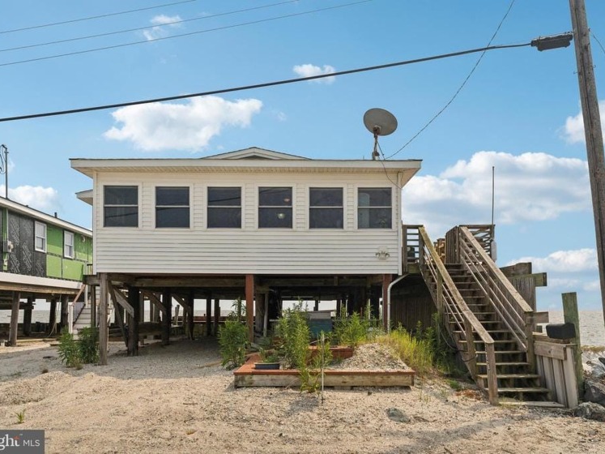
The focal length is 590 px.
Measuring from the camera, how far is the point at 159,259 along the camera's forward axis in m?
14.7

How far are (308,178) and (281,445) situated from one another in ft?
27.0

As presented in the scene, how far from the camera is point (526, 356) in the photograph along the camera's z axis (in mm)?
11049

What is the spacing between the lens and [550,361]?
10313mm

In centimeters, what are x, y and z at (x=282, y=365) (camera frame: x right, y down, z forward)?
(-39, 266, 1133)

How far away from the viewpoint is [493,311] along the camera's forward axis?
1280 centimetres

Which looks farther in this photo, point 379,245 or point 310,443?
point 379,245

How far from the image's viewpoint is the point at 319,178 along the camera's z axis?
1481cm

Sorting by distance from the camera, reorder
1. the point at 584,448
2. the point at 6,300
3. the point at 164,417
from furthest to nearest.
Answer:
the point at 6,300
the point at 164,417
the point at 584,448

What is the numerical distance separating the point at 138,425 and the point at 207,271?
6.37 meters

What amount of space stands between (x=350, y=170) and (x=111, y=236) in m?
6.14

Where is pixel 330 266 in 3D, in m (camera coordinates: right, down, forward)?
(0.71, 0.99, 14.79)

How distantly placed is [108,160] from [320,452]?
9.60 m

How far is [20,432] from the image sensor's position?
852cm

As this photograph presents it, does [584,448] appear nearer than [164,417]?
Yes

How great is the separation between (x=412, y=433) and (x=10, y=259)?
16924 mm

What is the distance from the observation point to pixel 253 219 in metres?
14.8

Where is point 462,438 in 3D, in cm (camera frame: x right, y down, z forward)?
(215, 284, 789)

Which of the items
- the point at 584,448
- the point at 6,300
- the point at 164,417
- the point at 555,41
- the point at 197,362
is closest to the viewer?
the point at 584,448

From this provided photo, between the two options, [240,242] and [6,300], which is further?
[6,300]

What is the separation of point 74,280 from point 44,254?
3231 mm

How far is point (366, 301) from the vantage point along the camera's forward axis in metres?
18.1

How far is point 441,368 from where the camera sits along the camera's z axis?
1187cm
